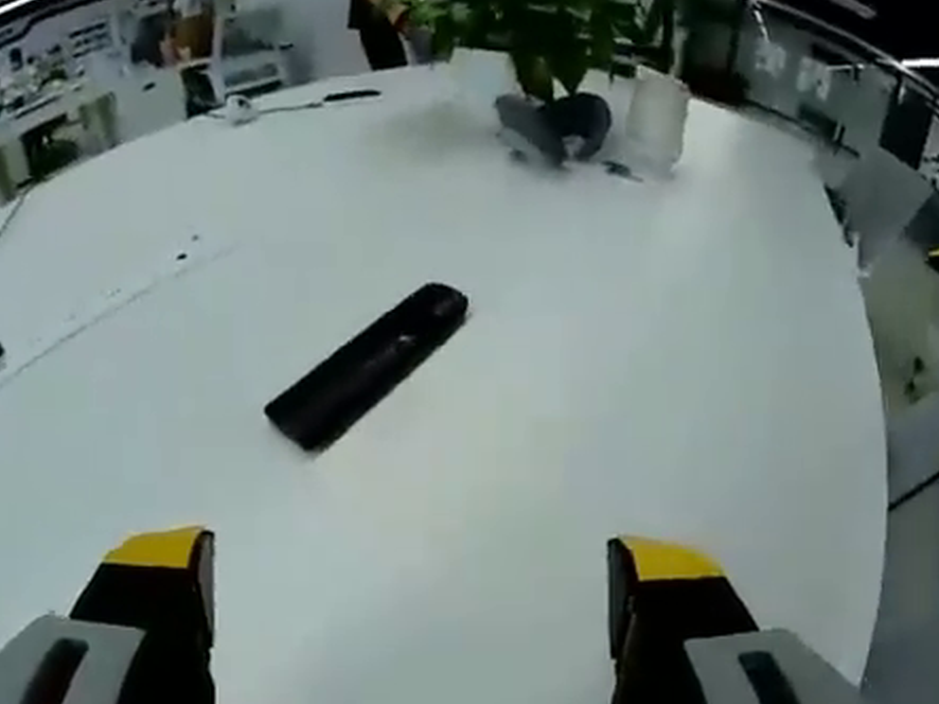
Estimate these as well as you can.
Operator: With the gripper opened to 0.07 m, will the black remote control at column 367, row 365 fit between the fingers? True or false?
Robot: true
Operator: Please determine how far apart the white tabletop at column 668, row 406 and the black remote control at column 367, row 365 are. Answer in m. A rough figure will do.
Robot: about 0.19 m
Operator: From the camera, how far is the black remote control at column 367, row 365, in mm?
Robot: about 258 mm
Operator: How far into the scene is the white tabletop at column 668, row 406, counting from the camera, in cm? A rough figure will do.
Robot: about 24 cm
